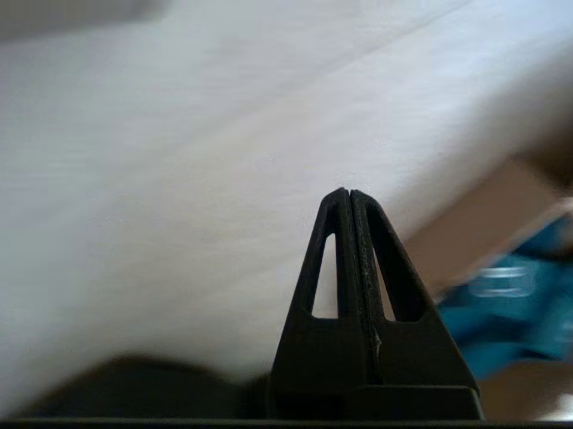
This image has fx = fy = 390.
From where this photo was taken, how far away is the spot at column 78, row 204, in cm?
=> 50.7
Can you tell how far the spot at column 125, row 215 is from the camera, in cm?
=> 51.5
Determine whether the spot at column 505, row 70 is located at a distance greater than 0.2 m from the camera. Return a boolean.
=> true
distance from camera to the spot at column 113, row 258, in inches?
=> 21.5
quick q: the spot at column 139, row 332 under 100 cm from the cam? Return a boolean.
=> true
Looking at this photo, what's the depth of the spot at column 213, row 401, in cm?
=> 61.6
